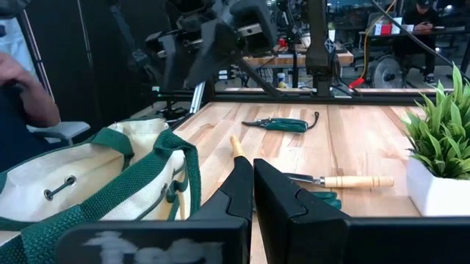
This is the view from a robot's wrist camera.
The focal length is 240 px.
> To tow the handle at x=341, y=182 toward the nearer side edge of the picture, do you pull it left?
No.
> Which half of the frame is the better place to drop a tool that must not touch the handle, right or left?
Left.
